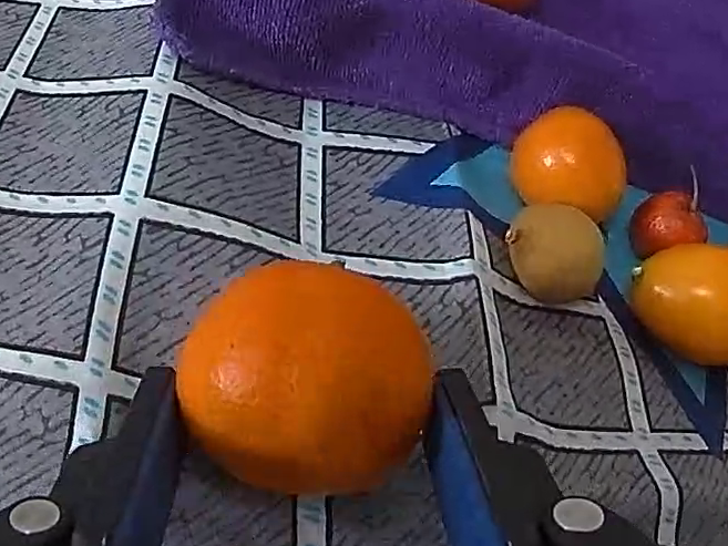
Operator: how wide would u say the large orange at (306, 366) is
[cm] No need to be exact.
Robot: Approx. 4 cm.
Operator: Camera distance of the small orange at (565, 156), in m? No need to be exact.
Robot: Approx. 0.17 m.
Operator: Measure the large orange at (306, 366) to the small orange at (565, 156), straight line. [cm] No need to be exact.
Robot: Approx. 10 cm.
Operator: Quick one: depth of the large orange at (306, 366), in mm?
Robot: Approx. 101 mm.
